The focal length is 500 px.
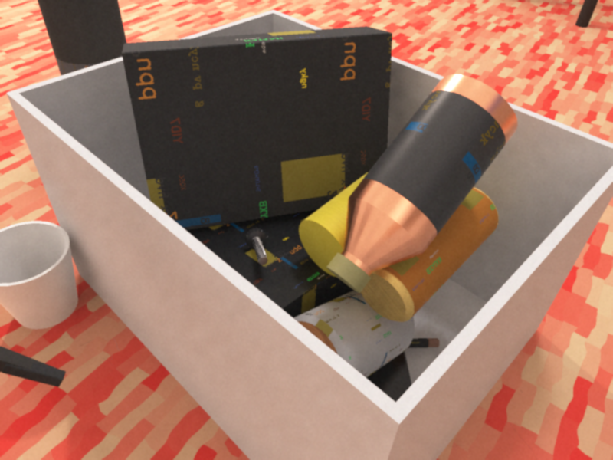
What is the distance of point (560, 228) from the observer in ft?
1.016

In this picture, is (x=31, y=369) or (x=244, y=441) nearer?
(x=31, y=369)

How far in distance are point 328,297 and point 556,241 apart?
0.199 metres

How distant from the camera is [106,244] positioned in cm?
41.5

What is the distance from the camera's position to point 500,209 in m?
0.477

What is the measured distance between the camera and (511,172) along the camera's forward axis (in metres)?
0.451

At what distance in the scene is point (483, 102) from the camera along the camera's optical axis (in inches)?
13.37

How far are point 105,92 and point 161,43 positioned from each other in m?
0.090

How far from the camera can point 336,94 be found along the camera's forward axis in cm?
43.9

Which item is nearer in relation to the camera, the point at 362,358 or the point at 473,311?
the point at 362,358

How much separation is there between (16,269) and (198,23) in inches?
31.00

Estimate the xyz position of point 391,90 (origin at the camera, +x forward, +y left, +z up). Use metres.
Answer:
(0.502, -0.085, 0.140)

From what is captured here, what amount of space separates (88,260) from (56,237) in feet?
0.154

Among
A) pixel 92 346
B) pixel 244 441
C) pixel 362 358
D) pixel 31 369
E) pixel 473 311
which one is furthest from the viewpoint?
pixel 473 311

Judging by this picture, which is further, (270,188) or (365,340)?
(270,188)

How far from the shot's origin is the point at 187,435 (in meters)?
0.430

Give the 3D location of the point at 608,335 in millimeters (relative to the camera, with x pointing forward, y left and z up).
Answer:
(523, -314, -110)

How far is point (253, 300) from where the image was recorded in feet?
0.852

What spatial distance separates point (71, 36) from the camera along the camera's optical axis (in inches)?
22.79

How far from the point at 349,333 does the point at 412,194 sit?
11.5 centimetres

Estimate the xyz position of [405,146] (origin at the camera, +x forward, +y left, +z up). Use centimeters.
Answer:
(34.5, -6.8, 5.8)

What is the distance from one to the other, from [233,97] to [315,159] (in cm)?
9.4

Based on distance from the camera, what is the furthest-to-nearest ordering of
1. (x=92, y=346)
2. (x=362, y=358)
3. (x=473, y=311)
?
1. (x=473, y=311)
2. (x=92, y=346)
3. (x=362, y=358)
